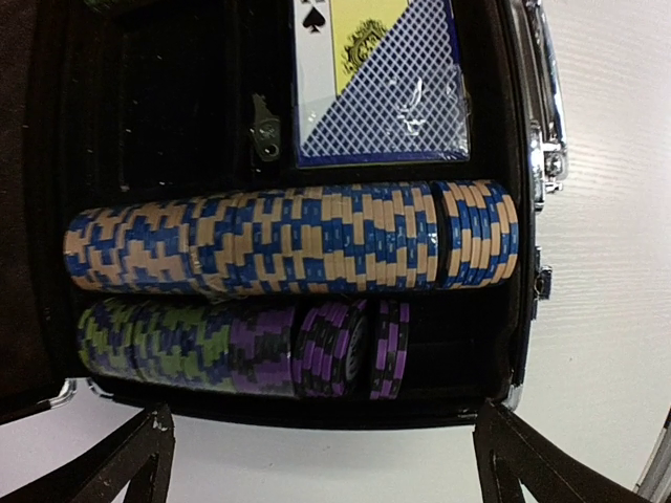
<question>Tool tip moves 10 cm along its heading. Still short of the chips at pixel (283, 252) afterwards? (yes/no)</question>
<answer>no</answer>
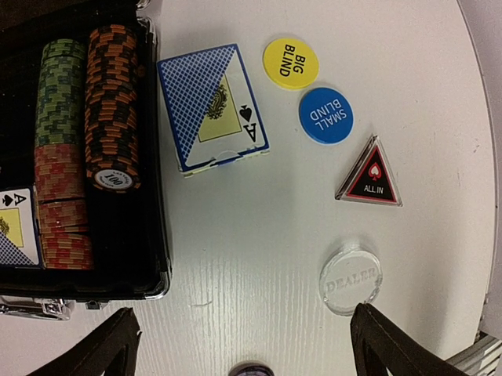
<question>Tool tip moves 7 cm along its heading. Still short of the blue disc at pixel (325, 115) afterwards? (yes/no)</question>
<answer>yes</answer>
